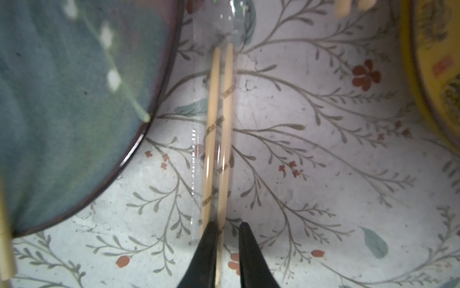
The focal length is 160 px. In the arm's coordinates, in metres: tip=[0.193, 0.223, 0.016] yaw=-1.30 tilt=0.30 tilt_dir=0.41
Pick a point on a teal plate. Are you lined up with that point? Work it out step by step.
Teal plate: at (87, 55)
Going straight down, the gripper lands at: (229, 227)
Offset right in the image ≈ -0.064 m
Offset up in the image ≈ 0.088 m
Image right, in the arm's axes = (cos(yaw), sin(yaw)) = (cos(-1.30), sin(-1.30)) = (0.267, -0.964)
Image up, in the arm's axes = (-sin(yaw), cos(yaw)) = (0.964, 0.267)
Move = offset right × image right + offset up × image up = -0.064 × (0.267, -0.964) + 0.088 × (0.964, 0.267) = (0.068, 0.085) m
New position = tip + move = (0.193, 0.223) + (0.068, 0.085) = (0.261, 0.308) m
Length of the move = √(0.068² + 0.085²) = 0.109 m
Lined up (within 0.02 m)? 0.109 ≥ 0.02, so no
